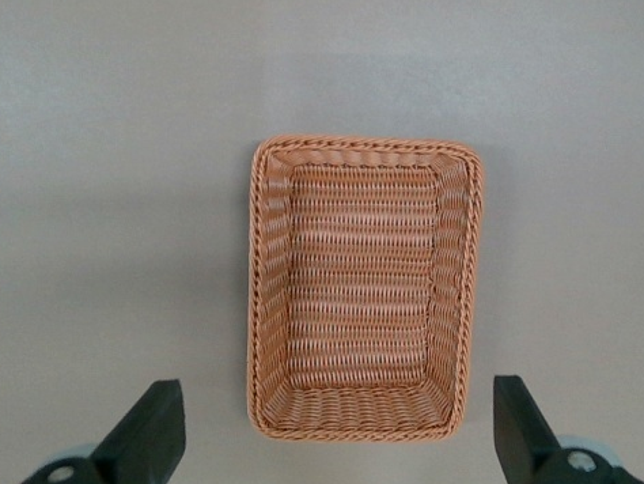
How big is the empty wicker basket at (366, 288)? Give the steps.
Physical span ≈ 33.8 cm
Opposite edges: (356, 440), (368, 141)
Apparent span = √((368 − 356)² + (440 − 141)²) = 299 px
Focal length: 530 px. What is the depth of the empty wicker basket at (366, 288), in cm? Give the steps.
Distance = focal length × physical span / apparent span = 530 × 33.8 / 299 = 59.9 cm
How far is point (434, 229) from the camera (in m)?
0.62
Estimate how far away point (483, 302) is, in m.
0.64
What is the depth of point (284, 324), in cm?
62.6
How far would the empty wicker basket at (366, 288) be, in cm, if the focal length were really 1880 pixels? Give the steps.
Distance = focal length × physical span / apparent span = 1880 × 33.8 / 299 = 212.5 cm
